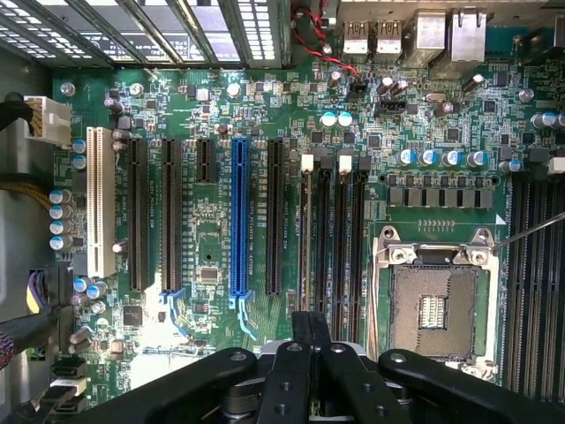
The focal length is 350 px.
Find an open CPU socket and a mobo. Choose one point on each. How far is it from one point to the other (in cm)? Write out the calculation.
Open CPU socket: pixel (438, 309), depth ≈ 20.6 cm
Mobo: pixel (220, 256), depth ≈ 21.0 cm
Offset across the image ≈ 13.4 cm
Depth offset = 21.0 - 20.6 = 0.4 cm
Distance = √(offset across the image² + depth offset²) = √(13.4² + 0.4²) = 13.4 cm
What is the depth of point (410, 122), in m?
0.203
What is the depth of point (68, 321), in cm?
20.6
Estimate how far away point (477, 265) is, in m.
0.202
